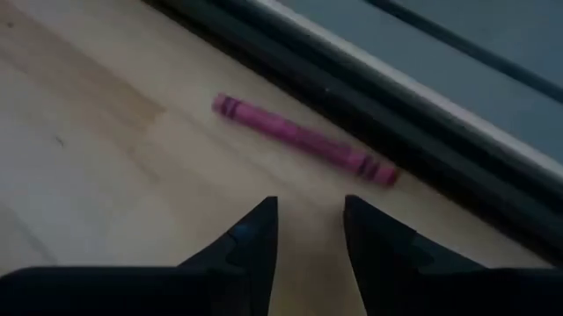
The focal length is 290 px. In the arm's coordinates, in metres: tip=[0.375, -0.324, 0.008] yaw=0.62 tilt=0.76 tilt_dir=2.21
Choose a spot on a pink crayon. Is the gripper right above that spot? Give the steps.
Pink crayon: at (304, 140)
Going straight down, the gripper lands at: (310, 212)
Offset right in the picture ≈ -0.002 m
Offset up in the picture ≈ 0.031 m
Picture right, in the arm's axes = (cos(yaw), sin(yaw)) = (cos(0.62), sin(0.62)) = (0.814, 0.581)
Picture up, in the arm's axes = (-sin(yaw), cos(yaw)) = (-0.581, 0.814)
Move = offset right × picture right + offset up × picture up = -0.002 × (0.814, 0.581) + 0.031 × (-0.581, 0.814) = (-0.020, 0.024) m
New position = tip + move = (0.375, -0.324) + (-0.020, 0.024) = (0.355, -0.300) m
Length of the move = √((-0.020)² + 0.024²) = 0.031 m
Lined up (within 0.02 m)? 0.031 ≥ 0.02, so no
